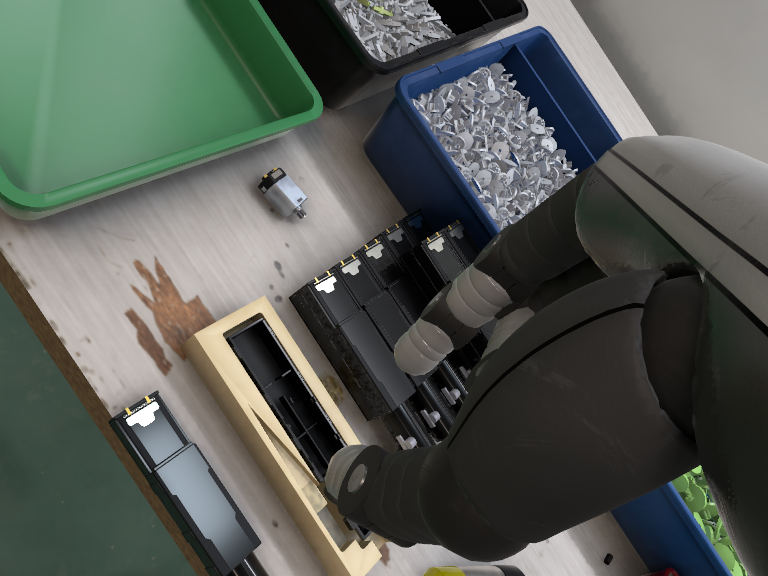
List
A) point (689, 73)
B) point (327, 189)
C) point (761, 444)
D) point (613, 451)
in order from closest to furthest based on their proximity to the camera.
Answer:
point (761, 444)
point (613, 451)
point (327, 189)
point (689, 73)

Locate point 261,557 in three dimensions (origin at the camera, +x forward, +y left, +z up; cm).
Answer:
(29.9, 5.9, -12.9)

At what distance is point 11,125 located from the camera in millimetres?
304

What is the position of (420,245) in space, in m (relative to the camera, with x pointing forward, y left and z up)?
(0.377, -0.022, 0.026)

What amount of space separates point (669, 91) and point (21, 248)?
29.91 inches

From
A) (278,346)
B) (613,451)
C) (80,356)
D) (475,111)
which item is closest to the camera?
(613,451)

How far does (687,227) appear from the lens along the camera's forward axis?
0.288 ft

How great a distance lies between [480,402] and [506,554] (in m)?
0.028

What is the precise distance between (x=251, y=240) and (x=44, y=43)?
14.8 cm

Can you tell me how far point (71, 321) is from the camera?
11.39 inches

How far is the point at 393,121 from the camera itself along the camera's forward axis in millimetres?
412

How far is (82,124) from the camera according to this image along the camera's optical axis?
0.326 metres

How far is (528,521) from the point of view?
9.5cm

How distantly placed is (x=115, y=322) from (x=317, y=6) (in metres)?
0.232

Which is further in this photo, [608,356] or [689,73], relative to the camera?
[689,73]

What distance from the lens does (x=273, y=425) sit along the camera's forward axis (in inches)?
12.08

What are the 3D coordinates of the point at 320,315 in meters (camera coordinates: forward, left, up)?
(0.352, 0.036, -0.015)

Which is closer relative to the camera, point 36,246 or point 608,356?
point 608,356

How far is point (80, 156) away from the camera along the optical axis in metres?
0.319

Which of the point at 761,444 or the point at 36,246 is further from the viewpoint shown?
the point at 36,246

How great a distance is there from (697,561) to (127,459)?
0.368 metres

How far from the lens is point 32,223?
0.296m

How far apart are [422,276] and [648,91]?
0.576 meters
